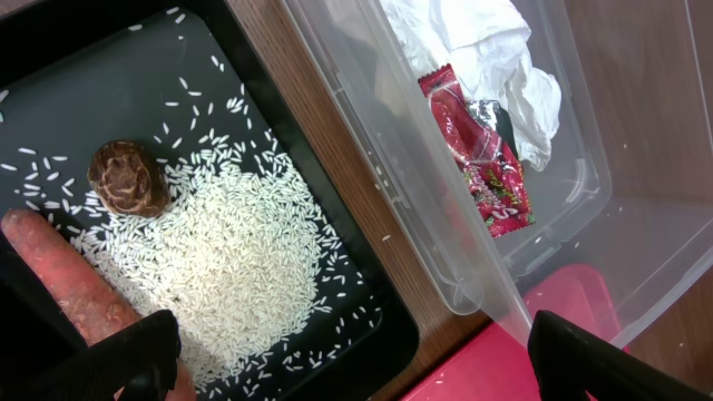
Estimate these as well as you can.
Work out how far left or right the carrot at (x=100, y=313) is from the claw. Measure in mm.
left 138
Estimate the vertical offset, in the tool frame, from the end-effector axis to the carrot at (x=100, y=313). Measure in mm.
down 67
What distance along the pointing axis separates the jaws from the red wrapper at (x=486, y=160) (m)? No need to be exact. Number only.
0.15
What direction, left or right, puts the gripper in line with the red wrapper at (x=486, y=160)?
right
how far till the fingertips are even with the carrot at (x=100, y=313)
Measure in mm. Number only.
76
